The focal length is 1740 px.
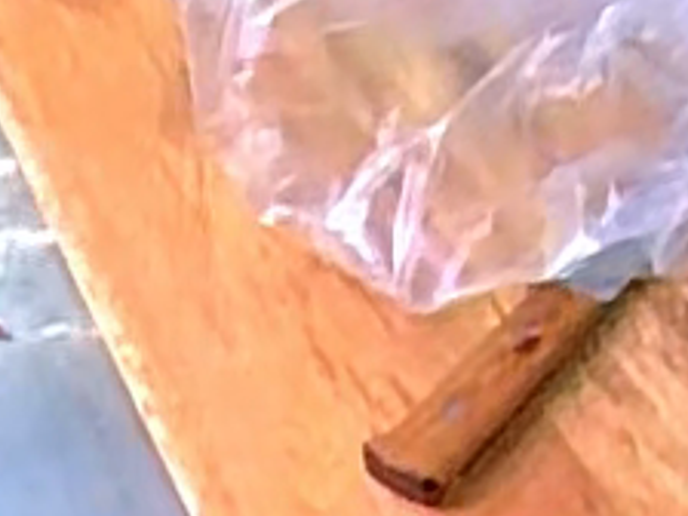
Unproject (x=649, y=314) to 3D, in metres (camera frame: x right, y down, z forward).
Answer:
(0.121, 0.023, 0.685)

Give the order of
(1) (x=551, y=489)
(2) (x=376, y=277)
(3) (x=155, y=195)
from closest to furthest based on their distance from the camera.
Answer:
(1) (x=551, y=489) → (2) (x=376, y=277) → (3) (x=155, y=195)

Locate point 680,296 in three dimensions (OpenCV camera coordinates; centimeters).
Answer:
(13.4, 1.5, 69.0)

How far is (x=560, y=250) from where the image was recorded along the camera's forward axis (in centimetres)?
67.6

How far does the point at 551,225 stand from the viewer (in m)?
0.68

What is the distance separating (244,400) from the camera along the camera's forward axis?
2.232ft

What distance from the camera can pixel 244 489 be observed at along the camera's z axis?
2.149 feet

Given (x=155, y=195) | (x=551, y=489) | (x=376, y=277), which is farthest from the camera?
(x=155, y=195)

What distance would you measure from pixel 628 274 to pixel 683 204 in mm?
36

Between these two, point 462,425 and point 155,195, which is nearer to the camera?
point 462,425

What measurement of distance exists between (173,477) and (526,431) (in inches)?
5.23

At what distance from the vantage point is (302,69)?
73.3 cm

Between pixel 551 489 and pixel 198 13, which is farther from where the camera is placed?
pixel 198 13

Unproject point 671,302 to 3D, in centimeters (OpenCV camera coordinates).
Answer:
(13.0, 1.8, 68.8)

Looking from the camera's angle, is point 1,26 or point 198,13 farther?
point 1,26

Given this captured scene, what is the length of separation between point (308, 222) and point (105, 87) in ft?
0.50

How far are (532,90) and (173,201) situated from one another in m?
0.17

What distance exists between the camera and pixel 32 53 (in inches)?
33.12

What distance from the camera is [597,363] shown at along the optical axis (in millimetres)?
668

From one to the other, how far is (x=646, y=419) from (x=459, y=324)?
0.270ft

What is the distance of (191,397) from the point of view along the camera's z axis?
0.68 m

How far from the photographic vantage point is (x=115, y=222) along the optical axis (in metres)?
0.77

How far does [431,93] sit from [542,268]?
0.13 m
